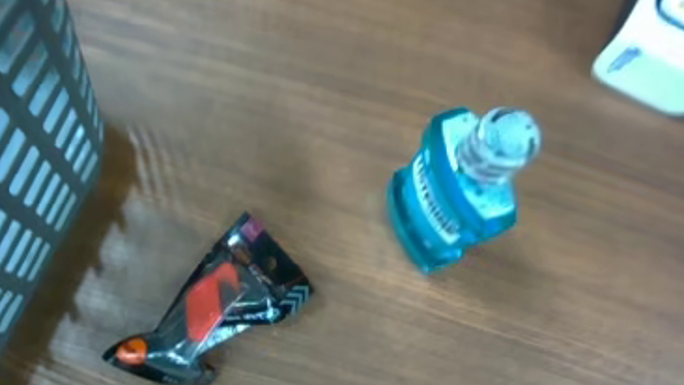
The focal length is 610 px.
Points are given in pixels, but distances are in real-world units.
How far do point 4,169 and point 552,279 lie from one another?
1.241 feet

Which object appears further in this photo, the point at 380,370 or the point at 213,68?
the point at 213,68

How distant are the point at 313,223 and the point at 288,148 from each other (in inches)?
2.46

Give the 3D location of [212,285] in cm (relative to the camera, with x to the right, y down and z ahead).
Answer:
(-9.0, 6.4, 41.1)

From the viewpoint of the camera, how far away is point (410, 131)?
490mm

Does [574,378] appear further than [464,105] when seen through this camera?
No

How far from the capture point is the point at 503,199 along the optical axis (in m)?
0.335

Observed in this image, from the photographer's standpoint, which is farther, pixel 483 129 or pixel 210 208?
pixel 210 208

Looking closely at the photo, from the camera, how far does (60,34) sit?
28.4 cm

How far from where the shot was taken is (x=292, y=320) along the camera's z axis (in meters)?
0.432

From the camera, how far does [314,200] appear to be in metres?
0.462

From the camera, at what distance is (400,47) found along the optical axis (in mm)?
513

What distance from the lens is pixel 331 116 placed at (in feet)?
1.593

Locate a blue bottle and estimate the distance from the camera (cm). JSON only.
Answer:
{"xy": [453, 200], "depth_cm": 34.5}

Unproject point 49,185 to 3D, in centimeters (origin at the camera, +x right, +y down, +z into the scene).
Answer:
(-16.7, -0.4, 33.8)

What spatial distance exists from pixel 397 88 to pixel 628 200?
20.5cm

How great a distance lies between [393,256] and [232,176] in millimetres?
136

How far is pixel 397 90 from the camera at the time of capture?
1.640ft

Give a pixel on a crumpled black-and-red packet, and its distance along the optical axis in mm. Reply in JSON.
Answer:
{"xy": [210, 301], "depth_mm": 401}
